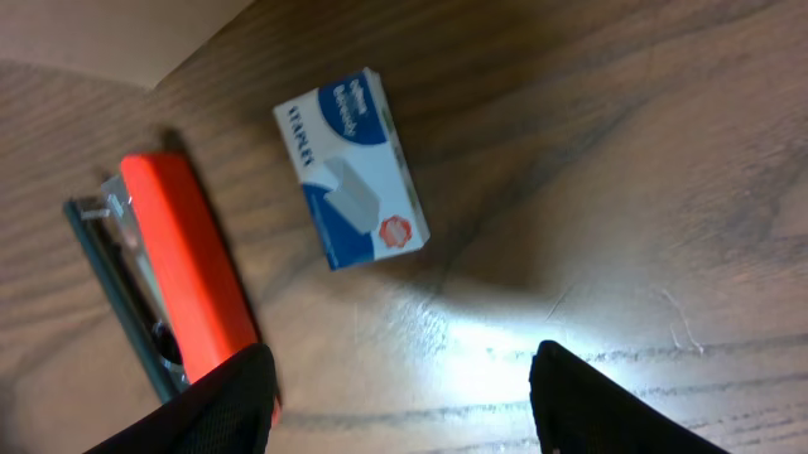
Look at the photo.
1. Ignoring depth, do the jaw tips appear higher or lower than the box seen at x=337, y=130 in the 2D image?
Lower.
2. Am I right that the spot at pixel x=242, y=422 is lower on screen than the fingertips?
Yes.
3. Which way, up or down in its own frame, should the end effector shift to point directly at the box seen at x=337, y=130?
Up.
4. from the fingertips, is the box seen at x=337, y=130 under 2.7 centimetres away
No.
